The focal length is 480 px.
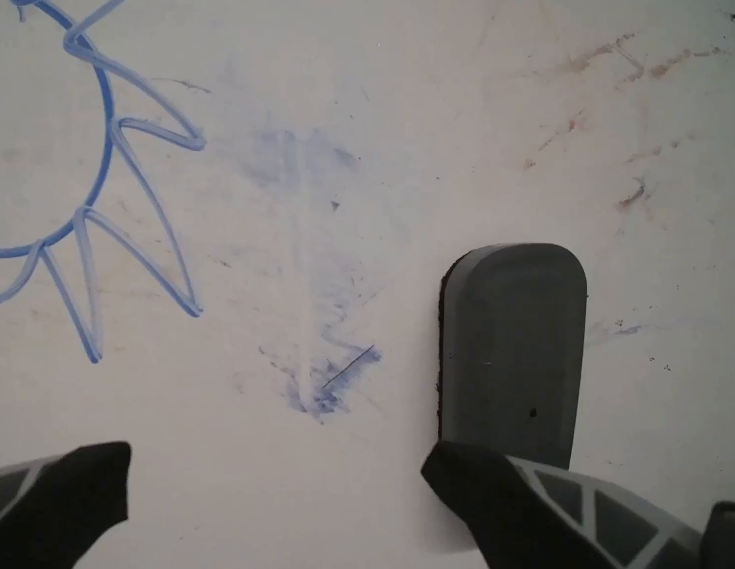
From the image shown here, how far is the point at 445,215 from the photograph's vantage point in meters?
0.20

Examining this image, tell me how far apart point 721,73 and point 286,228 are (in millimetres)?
236

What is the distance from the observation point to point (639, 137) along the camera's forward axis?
0.738 ft

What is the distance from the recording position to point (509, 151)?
0.21 meters

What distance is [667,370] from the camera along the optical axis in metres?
0.26

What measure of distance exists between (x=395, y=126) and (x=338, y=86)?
27 millimetres

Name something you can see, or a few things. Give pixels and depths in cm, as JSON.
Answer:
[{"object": "dark grey eraser", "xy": [512, 349], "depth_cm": 19.5}]

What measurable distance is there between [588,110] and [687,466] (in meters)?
0.21

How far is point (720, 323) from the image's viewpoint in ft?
0.86

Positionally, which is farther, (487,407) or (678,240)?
(678,240)

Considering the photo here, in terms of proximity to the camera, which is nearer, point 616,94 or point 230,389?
point 230,389

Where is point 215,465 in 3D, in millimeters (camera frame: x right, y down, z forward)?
(-63, 77, 190)

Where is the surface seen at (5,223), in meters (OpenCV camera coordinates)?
(-0.130, -0.024, 0.151)

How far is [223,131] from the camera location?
17.1cm

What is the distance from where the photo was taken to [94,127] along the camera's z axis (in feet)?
0.51

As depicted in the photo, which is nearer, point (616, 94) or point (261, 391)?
point (261, 391)

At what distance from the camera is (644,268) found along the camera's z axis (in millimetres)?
238

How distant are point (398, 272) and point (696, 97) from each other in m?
0.18
